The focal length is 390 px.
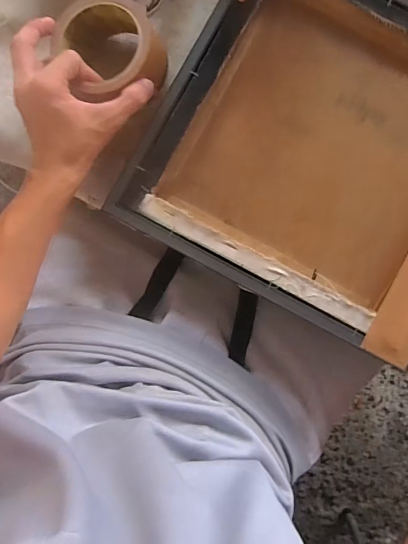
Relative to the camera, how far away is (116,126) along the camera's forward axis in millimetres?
349

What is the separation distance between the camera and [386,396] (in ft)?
3.743

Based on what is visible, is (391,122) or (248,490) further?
(391,122)

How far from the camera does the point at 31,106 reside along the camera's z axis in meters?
0.338

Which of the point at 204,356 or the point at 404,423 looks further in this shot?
the point at 404,423

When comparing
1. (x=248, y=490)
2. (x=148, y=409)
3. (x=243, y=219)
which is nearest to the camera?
(x=248, y=490)

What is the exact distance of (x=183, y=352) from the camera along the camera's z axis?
43.1cm

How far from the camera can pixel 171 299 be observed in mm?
454

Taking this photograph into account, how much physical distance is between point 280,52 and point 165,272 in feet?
0.887

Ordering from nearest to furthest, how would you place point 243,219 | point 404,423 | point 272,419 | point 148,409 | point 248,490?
point 248,490 < point 148,409 < point 243,219 < point 272,419 < point 404,423

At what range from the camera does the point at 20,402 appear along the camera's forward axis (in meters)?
0.365

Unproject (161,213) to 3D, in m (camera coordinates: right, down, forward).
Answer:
(-0.039, -0.060, 0.385)

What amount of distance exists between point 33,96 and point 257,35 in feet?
0.727

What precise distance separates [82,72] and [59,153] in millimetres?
81

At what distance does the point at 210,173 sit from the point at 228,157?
2.6 centimetres

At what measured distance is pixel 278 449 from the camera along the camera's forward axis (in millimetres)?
446

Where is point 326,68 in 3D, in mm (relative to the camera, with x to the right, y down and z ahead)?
(127, -212, 371)

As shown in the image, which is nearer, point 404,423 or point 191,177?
point 191,177

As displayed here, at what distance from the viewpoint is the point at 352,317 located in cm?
37.8

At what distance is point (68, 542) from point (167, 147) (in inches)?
11.89

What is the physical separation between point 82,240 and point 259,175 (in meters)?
0.214

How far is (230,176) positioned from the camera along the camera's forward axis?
40.0cm

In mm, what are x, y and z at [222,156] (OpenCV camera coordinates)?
(20, -123, 399)
